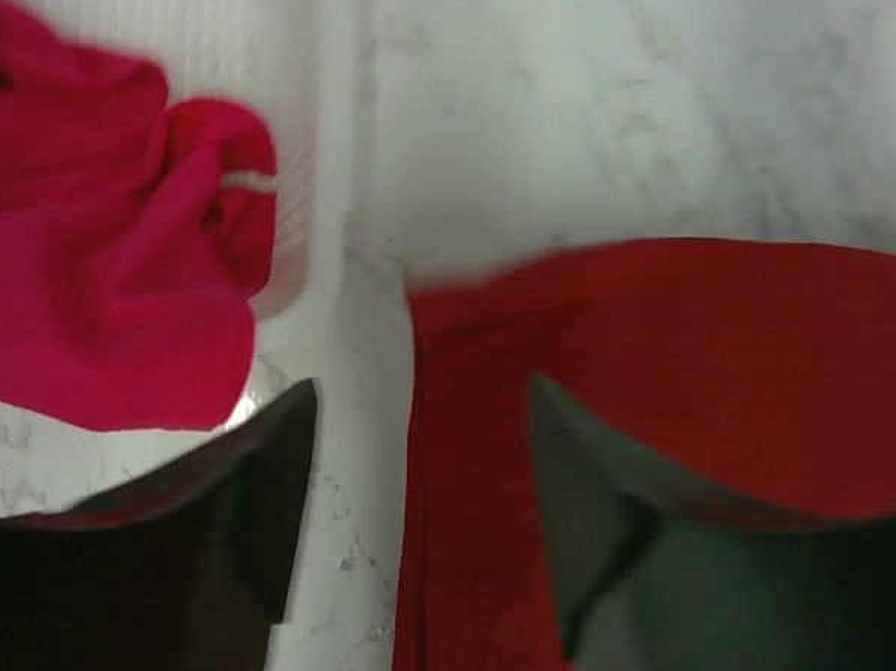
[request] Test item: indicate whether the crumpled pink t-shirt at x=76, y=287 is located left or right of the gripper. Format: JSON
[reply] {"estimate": "left"}
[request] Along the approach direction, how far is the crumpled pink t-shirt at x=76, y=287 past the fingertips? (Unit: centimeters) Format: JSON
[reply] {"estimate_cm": 7.1}
